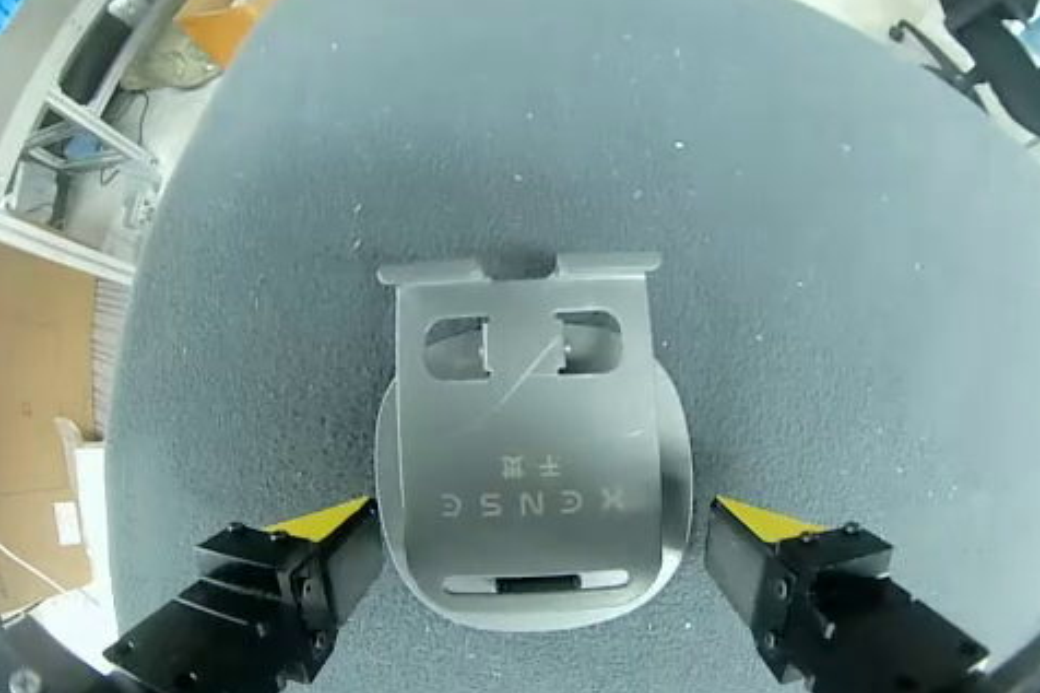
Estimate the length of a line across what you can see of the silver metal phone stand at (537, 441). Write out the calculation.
Real size ≈ 8.5 cm
Edges: (376, 451), (686, 432)
Size in pixels = √((686 - 376)² + (451 - 432)²) = 311 px
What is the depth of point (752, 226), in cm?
12.9
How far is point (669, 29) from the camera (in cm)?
13.8
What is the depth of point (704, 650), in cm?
11.3
